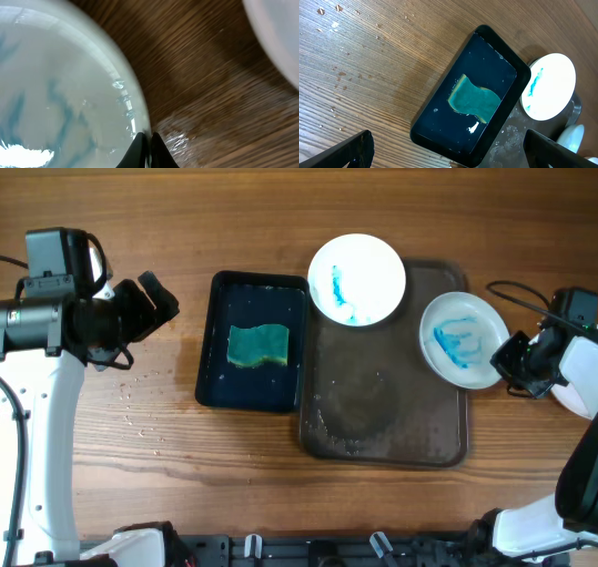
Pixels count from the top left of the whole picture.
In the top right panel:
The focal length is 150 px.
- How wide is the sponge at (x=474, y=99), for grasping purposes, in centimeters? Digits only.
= 6.7
